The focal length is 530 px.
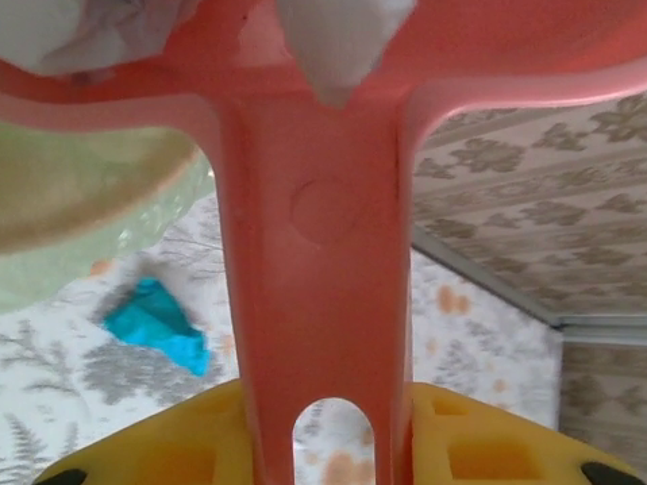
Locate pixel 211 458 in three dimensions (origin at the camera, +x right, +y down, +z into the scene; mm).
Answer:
(-15, 29, 72)

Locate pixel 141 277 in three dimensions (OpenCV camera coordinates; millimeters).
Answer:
(-147, 28, 425)

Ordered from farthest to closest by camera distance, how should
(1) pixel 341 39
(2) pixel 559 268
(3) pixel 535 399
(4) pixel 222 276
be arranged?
1. (3) pixel 535 399
2. (2) pixel 559 268
3. (4) pixel 222 276
4. (1) pixel 341 39

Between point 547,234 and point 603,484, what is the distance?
63.3 centimetres

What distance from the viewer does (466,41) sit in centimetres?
9.3

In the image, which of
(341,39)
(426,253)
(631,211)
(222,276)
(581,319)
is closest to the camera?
(341,39)

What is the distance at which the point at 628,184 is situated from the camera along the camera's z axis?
499 millimetres

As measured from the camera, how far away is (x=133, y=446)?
0.07 m

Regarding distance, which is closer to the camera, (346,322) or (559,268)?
(346,322)

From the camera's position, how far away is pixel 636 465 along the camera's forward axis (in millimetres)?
829

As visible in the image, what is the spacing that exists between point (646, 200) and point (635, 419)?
49.8 centimetres

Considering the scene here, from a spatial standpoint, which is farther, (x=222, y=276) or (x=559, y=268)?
(x=559, y=268)

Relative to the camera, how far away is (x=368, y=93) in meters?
0.07

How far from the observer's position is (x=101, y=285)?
404mm

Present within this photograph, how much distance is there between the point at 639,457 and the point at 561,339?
0.671 feet

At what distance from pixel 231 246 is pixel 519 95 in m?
0.04

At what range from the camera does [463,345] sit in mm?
722

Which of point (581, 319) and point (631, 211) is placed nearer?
point (631, 211)

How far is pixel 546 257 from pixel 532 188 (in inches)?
8.10

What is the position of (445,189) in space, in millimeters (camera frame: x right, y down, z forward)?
(136, -59, 588)

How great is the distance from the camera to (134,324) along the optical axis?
0.40m

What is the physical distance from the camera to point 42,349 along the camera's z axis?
1.226ft

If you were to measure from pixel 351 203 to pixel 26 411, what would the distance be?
38.0 centimetres
